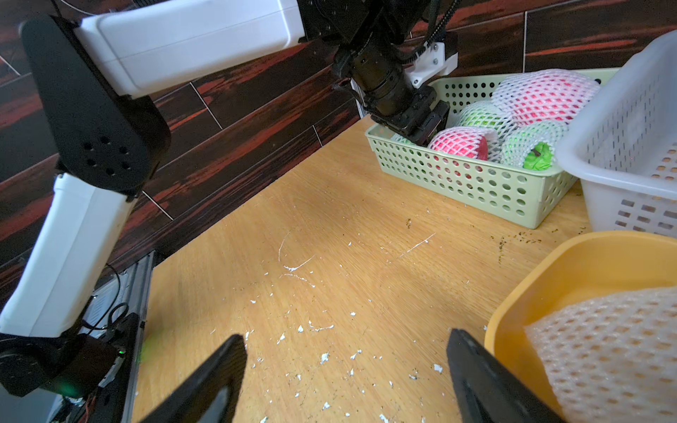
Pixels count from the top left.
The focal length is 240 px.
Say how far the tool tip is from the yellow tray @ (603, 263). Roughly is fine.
About 23 cm straight-line.
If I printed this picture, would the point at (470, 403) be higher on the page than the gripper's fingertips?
No.
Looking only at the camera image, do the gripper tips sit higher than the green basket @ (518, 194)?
No.
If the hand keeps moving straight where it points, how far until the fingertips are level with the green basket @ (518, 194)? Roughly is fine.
18 cm in the pointing direction.
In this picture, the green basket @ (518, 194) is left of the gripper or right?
Hmm, right.
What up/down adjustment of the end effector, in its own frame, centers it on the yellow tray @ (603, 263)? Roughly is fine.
Go 3 cm down.
